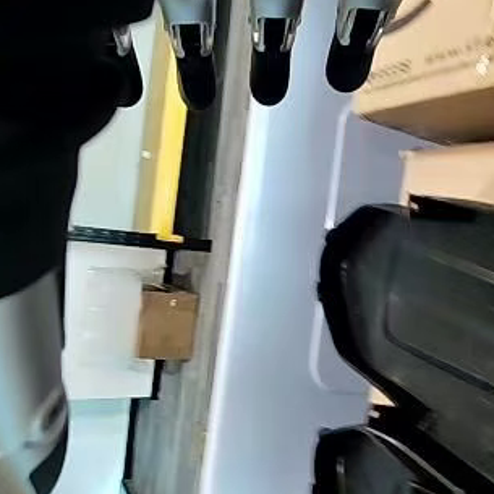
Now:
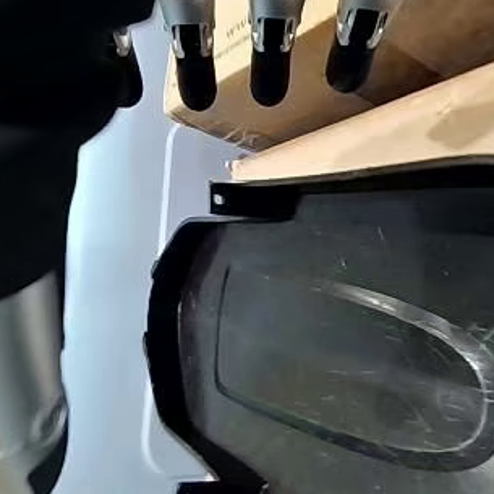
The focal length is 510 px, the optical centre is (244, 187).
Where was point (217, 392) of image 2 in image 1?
[386, 339]
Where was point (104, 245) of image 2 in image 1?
[282, 208]
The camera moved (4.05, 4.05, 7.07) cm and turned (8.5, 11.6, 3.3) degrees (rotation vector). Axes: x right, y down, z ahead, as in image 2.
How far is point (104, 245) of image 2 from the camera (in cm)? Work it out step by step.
Same point in image 1: (282, 208)
Lens distortion: small
Without the rotation = (282, 208) rotated by (-8.5, -11.6, -3.3) degrees = (181, 286)
Shift in x = 181 - 104 = 77 px
Pixels from centre = 181 - 244 = -63 px
Depth = (focal length * move right - pixels from centre * move ahead) / shift = (510 * 4.05 - (-63) * 7.07) / 77 = (2065.5 - (-445.41)) / 77 = 2510.91 / 77 = 32.6 cm
